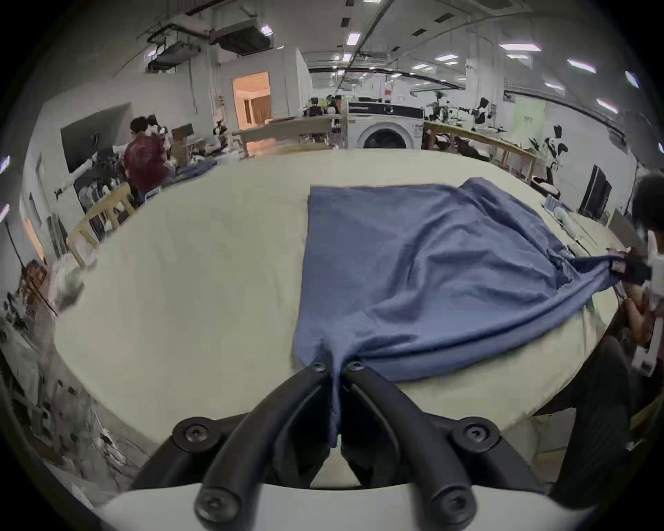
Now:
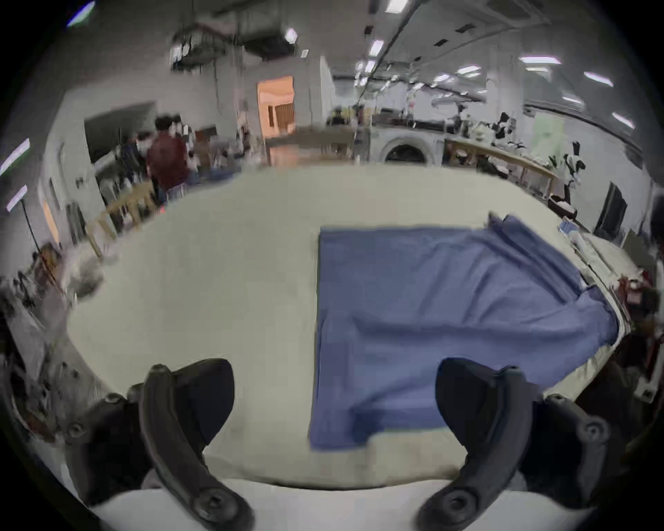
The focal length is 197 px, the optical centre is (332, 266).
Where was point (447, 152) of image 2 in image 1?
[426, 137]
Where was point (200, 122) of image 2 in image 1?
[175, 121]
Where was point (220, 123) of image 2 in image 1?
[196, 121]
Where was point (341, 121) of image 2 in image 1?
[318, 111]
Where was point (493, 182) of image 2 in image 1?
[473, 162]
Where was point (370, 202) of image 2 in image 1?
[350, 183]
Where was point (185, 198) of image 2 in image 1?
[165, 193]
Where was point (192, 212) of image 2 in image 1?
[168, 208]
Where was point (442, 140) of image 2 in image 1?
[421, 125]
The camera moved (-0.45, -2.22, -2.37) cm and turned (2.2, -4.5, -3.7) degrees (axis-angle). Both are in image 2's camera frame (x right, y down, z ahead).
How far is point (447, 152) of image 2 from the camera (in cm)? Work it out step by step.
Match in image 1: (426, 137)
Lens distortion: too large to triangulate
Estimated depth: about 121.1 cm
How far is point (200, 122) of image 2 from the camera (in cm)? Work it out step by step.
Match in image 1: (175, 121)
Lens distortion: too large to triangulate
Estimated depth: about 344.2 cm
